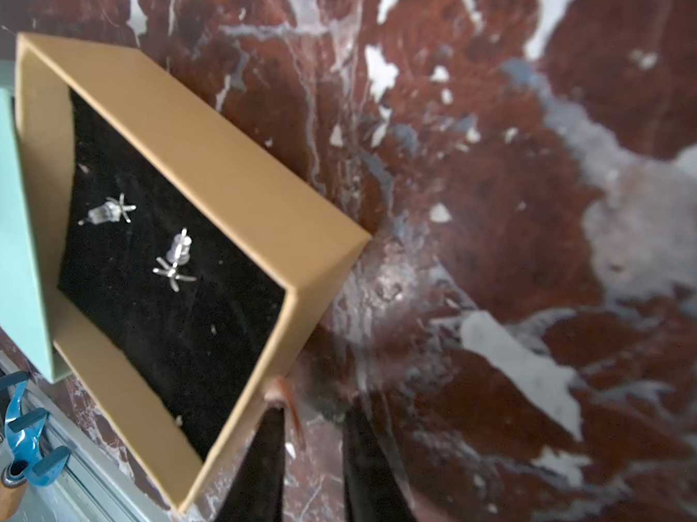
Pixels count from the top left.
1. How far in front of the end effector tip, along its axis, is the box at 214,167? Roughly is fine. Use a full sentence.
Along where the gripper points, the separation between its tips and the box at 214,167 is 1 cm.
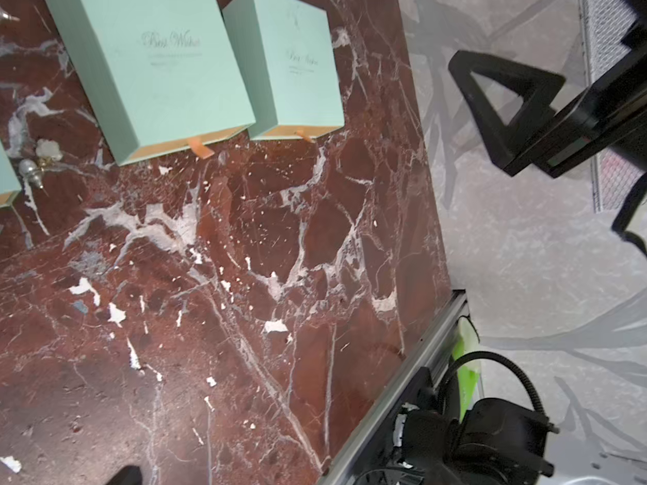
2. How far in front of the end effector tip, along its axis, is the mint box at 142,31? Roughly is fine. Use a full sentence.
Along where the gripper points, the separation between its tips and the mint box at 142,31 is 17 cm.
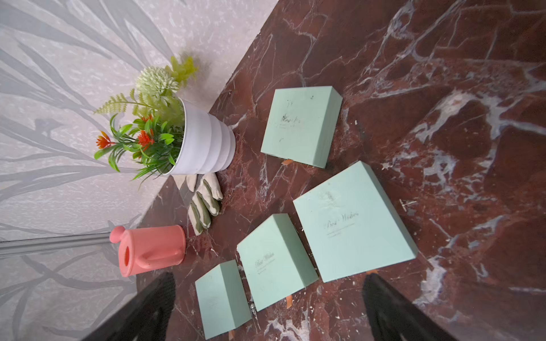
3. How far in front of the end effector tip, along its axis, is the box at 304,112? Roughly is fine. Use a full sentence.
Along where the gripper points, the separation between its tips and the box at 304,112 is 19 cm.
